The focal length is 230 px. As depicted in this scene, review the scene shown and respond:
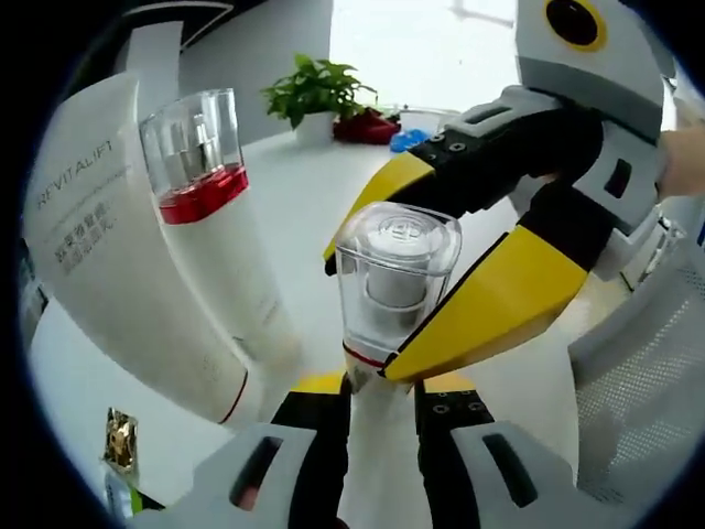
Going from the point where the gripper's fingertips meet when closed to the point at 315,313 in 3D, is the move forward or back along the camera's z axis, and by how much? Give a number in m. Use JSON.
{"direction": "forward", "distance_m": 0.062}

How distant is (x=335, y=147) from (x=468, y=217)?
0.584m

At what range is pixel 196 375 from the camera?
69 millimetres

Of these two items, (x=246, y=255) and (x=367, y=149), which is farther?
(x=367, y=149)

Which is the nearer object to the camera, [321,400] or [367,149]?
[321,400]

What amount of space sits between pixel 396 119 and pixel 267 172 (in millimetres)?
669

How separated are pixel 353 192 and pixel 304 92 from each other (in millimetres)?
550

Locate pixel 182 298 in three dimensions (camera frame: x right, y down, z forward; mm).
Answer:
(-72, 10, 65)

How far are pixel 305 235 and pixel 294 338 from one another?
0.156 meters

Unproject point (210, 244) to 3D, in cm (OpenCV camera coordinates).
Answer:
(-6.3, -1.1, 7.4)

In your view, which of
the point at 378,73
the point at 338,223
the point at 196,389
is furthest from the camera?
the point at 378,73

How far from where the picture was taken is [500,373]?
0.468ft

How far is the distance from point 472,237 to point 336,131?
0.762 m

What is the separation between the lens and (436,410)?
7.0cm

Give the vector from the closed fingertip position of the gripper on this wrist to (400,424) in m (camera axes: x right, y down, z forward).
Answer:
(0.018, 0.043, -0.004)

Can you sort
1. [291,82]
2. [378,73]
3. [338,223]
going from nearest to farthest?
1. [338,223]
2. [291,82]
3. [378,73]

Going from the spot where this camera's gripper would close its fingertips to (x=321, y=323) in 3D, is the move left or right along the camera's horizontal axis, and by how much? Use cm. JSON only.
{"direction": "left", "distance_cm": 4.0}

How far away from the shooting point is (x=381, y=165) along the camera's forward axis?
0.513m

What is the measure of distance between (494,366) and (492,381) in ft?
0.044

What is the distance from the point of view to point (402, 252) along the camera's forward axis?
0.180 ft

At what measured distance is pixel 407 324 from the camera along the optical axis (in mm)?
62

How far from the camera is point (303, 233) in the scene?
28.0 cm

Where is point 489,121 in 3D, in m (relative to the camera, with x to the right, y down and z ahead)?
(0.045, -0.058, 0.069)

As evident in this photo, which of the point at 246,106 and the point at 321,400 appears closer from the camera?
the point at 321,400

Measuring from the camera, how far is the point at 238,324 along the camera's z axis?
0.103 metres

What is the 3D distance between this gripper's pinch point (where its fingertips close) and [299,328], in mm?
75

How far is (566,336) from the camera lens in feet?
0.518
